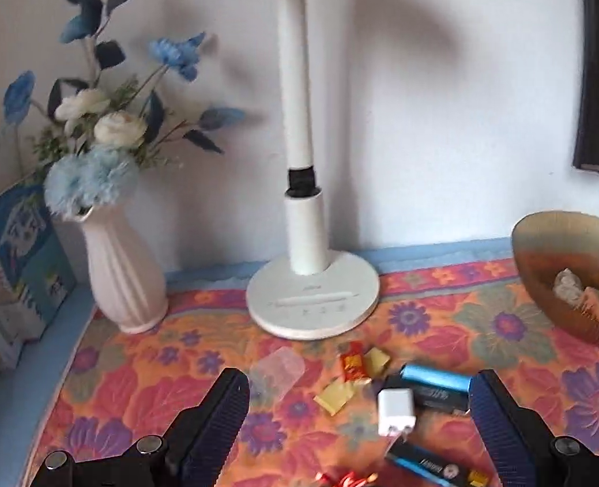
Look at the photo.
I need to know which is nearer the camera, the spot at pixel (x=266, y=485) or the spot at pixel (x=531, y=94). Reply in plain English. Should be the spot at pixel (x=266, y=485).
Which object, the spot at pixel (x=211, y=264) or the spot at pixel (x=302, y=199), has more distance to the camera? Reply in plain English. It would be the spot at pixel (x=211, y=264).
What distance is there between the spot at pixel (x=60, y=358) and the spot at pixel (x=567, y=206)? [metres] Reply in plain English. Approximately 0.81 metres.
What's the camera's distance to the spot at pixel (x=397, y=48)? [metres] Reply in plain English. Estimated at 0.39 metres.
Depth of the spot at pixel (x=567, y=206) from the viewer? [metres] Reply in plain English. I'd say 0.48 metres.
